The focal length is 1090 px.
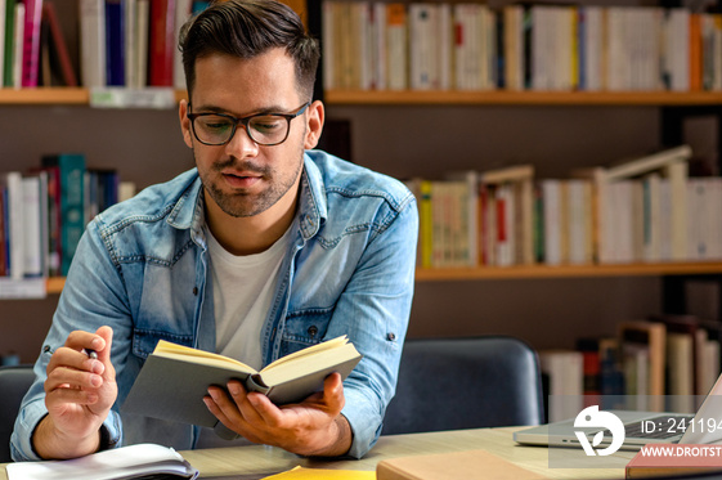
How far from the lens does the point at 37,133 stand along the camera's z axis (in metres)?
2.87

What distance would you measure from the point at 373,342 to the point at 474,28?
1556 mm

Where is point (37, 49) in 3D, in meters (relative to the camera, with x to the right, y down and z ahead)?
(-0.77, -0.45, 2.59)

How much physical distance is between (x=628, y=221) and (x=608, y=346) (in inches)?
14.1

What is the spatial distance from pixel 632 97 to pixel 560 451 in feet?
5.79

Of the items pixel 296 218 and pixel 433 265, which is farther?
pixel 433 265

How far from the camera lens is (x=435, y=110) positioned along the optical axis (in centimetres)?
321

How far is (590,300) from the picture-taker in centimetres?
336

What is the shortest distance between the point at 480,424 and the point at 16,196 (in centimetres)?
136

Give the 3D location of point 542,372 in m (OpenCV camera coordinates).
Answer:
(0.50, 0.37, 3.02)

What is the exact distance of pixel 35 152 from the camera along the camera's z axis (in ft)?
9.41

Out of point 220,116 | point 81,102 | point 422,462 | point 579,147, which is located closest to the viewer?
point 422,462

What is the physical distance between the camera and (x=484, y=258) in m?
2.98

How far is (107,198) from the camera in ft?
8.79

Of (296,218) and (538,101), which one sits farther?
(538,101)

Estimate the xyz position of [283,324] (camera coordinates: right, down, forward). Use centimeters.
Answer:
(-12, 13, 166)

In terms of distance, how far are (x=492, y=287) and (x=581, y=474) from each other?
1.95m

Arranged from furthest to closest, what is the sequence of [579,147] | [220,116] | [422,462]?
1. [579,147]
2. [220,116]
3. [422,462]

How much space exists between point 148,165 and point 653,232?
1417mm

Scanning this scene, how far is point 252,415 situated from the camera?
4.21ft

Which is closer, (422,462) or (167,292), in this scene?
(422,462)

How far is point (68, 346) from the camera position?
4.19 ft

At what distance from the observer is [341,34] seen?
283cm
